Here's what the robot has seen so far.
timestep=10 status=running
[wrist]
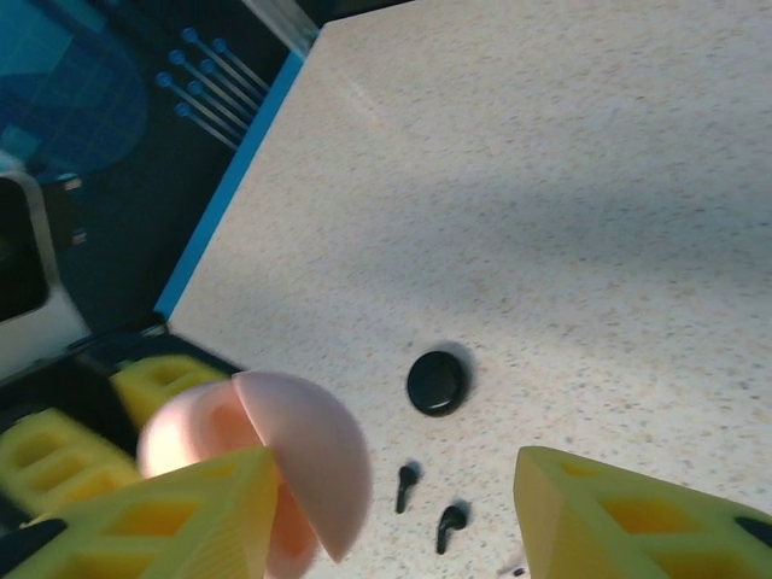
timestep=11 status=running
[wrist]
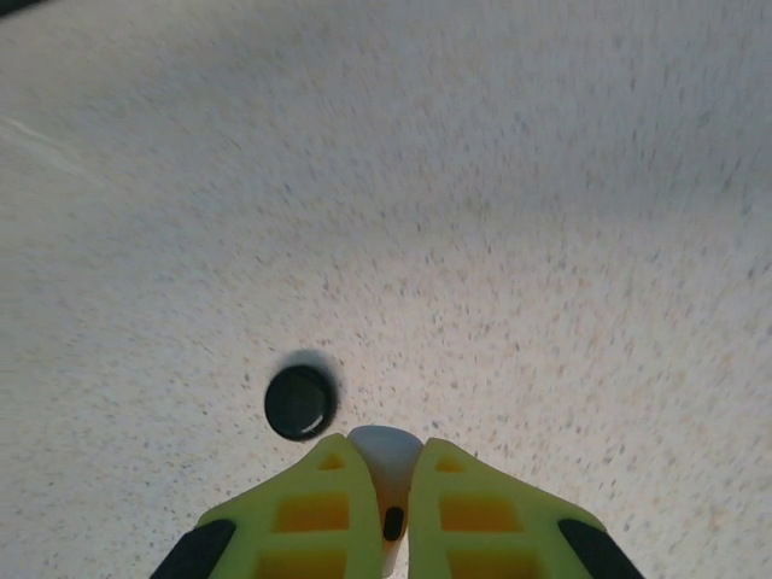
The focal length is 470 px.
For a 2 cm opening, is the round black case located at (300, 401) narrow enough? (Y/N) N
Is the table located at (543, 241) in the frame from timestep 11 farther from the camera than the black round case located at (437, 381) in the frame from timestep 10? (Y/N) N
